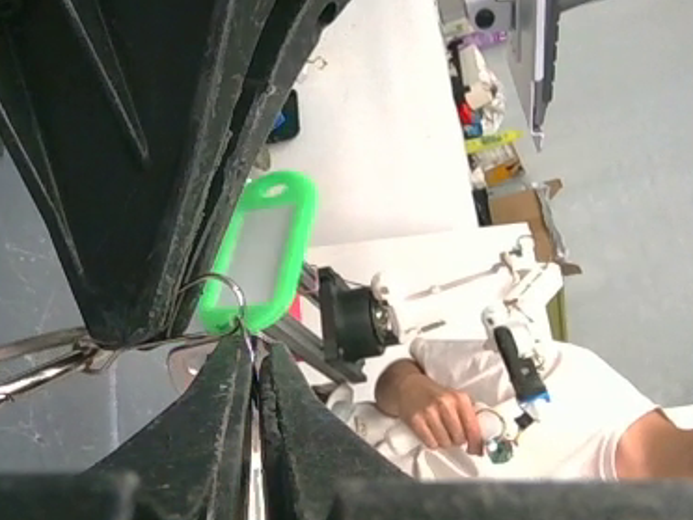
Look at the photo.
### In this photo, does the spot at pixel (664, 150) lie less than 1 metre from the point the shot was taken from? True or false?
false

### How far is the spot at pixel (237, 23) to the spot at pixel (412, 138)? Round it.
2.3 metres

### what is distance of the spot at pixel (360, 174) to the camera
Round it.
2.4 metres

### Find the depth of the spot at pixel (569, 237). Round it.
2.3 metres

### Depth of the spot at pixel (626, 269) from the viewer? Round it.
2.3 metres

### Camera-to-spot at pixel (548, 463) range? Round it.
1.0 metres

### Checking: how far is the spot at pixel (412, 138) from my camera right now? Round it.
2.4 metres

### Would the spot at pixel (237, 23) be more than 0.06 metres from the camera in this shot? True or false?
true

